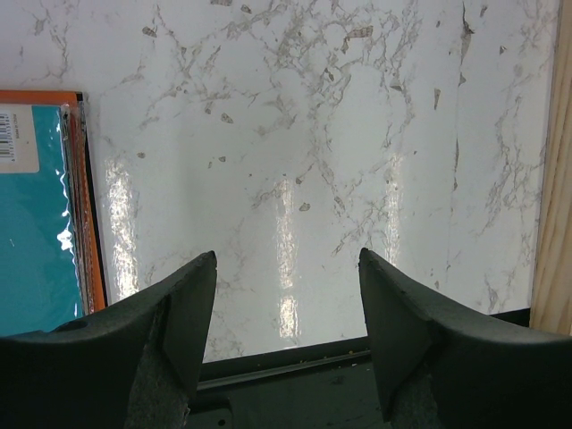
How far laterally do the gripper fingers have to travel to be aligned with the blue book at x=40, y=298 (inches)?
Left 6.6 in
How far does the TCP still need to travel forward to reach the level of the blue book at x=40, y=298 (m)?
0.026 m
